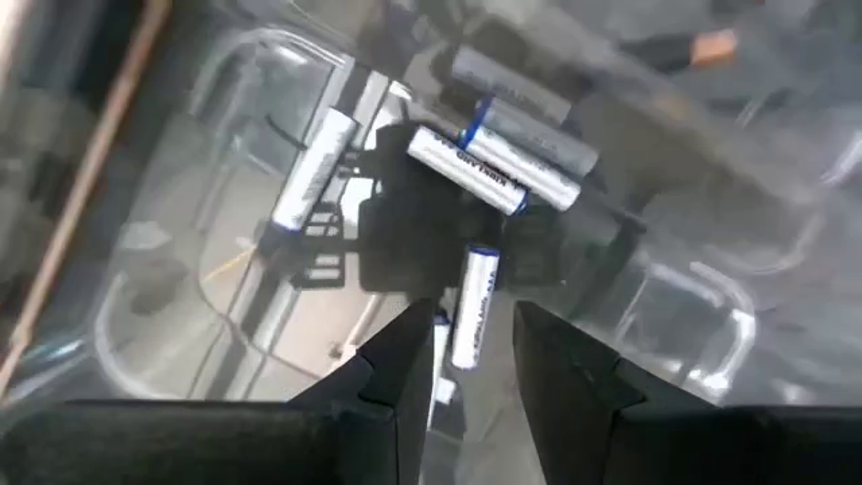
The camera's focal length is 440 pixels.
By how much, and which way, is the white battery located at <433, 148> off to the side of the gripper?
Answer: 0.4 in to the left
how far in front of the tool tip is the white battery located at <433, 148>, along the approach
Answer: 1.7 in
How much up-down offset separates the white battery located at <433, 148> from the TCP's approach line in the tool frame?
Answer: 1.5 in up
